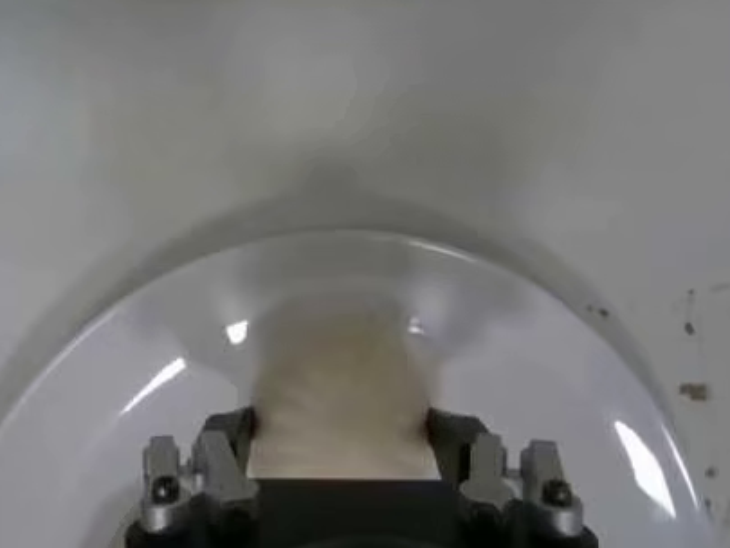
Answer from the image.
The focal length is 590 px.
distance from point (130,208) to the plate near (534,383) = 0.193 m
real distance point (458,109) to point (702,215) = 0.130 m
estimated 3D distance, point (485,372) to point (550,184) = 0.095 m
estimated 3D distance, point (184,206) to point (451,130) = 0.128 m
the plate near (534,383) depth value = 0.263 m
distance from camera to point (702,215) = 0.299 m
